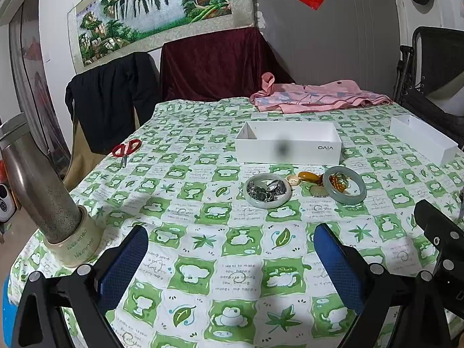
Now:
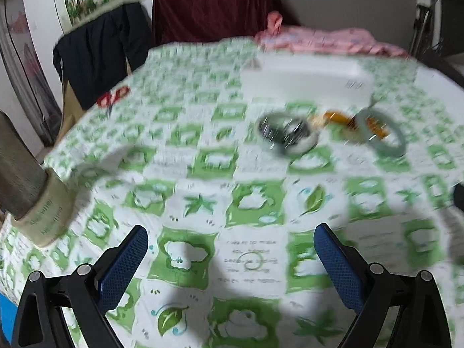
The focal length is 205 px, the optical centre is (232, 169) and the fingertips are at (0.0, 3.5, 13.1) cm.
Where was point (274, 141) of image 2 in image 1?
[258, 199]
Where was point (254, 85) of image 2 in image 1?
[246, 151]
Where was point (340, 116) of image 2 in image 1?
[311, 175]
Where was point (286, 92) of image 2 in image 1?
[271, 156]
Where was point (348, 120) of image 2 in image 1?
[317, 178]
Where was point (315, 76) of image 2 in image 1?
[293, 144]
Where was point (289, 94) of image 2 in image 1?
[274, 158]
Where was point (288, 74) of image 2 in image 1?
[271, 143]
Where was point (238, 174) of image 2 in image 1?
[231, 221]
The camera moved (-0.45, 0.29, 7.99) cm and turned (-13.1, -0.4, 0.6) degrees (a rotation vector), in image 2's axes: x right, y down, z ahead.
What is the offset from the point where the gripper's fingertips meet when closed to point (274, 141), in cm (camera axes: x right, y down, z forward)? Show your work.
Same point in image 1: (258, 199)
Lens distortion: small
Corrected for the turn = (258, 199) rotated by (13.1, 0.4, -0.6) degrees = (259, 152)
Disparity in x = 259 - 274 = -15 px
Pixels from centre = 259 - 232 = 27 px
Depth = (focal length · move right - pixels from centre · move ahead) / disparity = (205 · (-0.45) - 27 · 7.99) / (-15) = (-92.25 - 215.73) / (-15) = -307.98 / (-15) = 20.5 cm
Right of the camera ≈ 4.4 cm
Down from the camera ≈ -2.8 cm
Offset = (right, down, depth) - fingertips = (4.4, -2.8, 20.5) - (0.0, 3.5, 13.1) = (4.4, -6.3, 7.4) cm
Is that point where the fingertips would close? no
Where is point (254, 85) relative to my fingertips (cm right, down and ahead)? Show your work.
Same point in image 1: (246, 151)
Lens distortion: too large to triangulate
Estimated depth ≈ 26.4 cm
Right of the camera ≈ 3.0 cm
Down from the camera ≈ -11.6 cm
Offset = (right, down, depth) - fingertips = (3.0, -11.6, 26.4) - (0.0, 3.5, 13.1) = (3.0, -15.1, 13.3) cm
Is that point where the fingertips would close? no
